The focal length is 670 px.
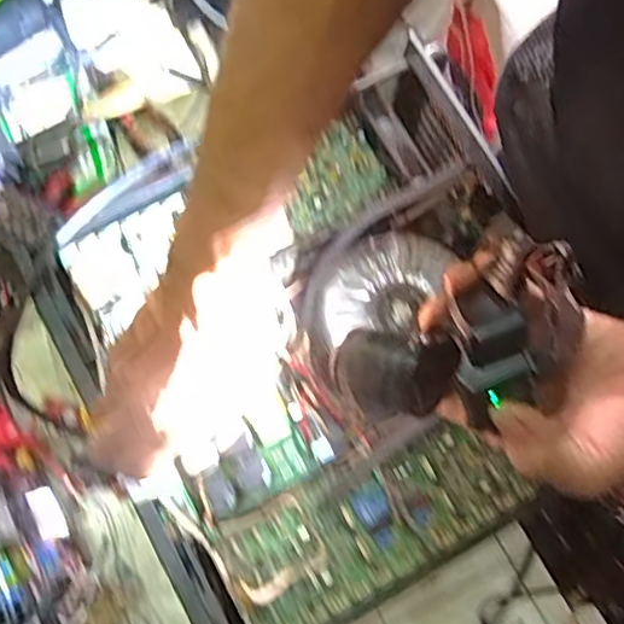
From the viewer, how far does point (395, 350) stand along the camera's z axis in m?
0.35

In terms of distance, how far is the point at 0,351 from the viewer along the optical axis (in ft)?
2.30

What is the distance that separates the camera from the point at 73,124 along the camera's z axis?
0.78 meters

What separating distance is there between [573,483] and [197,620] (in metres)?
0.36

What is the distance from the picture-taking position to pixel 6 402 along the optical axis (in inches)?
26.48

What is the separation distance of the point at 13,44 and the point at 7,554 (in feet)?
1.80

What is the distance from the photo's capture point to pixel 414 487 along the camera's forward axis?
1.959ft

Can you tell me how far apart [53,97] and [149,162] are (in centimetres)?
22.1

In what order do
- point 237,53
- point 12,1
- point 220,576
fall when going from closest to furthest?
1. point 237,53
2. point 220,576
3. point 12,1

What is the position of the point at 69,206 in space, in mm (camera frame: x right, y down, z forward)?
(-260, -112, 736)

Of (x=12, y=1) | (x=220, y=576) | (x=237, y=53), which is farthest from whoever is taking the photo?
(x=12, y=1)

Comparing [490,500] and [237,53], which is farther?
[490,500]

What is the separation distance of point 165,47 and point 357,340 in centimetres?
56.7

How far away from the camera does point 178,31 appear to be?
2.613 ft

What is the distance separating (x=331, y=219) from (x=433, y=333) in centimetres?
33.1

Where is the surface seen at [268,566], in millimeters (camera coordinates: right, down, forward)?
(-37, 219, 573)

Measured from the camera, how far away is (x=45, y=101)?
77.4 centimetres

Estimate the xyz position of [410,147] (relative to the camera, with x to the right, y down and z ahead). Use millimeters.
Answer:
(96, -158, 654)

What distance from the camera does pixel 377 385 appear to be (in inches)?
13.85

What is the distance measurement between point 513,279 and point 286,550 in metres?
0.36

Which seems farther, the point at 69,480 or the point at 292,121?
the point at 69,480

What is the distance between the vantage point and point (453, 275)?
34.3 centimetres

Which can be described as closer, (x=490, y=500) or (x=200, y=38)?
(x=490, y=500)
